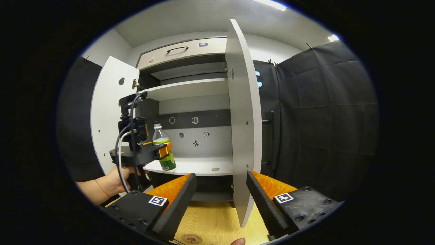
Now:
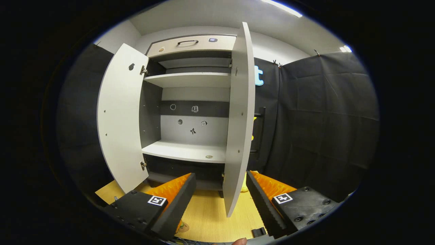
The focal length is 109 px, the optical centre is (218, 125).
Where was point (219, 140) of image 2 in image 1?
[224, 150]
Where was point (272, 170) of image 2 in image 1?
[283, 173]
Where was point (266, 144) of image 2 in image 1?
[274, 148]
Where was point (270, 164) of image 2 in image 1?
[279, 167]
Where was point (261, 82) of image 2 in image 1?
[260, 84]
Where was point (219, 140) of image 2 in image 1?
[224, 151]
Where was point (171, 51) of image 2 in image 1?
[162, 61]
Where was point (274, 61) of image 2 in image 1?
[269, 60]
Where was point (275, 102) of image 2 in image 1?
[277, 103]
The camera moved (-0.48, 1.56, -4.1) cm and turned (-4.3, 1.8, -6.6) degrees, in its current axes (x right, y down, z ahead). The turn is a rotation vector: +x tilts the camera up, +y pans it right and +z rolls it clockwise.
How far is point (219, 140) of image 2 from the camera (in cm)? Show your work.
Match in image 1: (224, 151)
Lens distortion: too large to triangulate
Depth by eye: about 78.0 cm
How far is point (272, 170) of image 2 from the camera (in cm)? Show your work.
Match in image 1: (283, 173)
Lens distortion: too large to triangulate
Depth by eye: about 105.1 cm
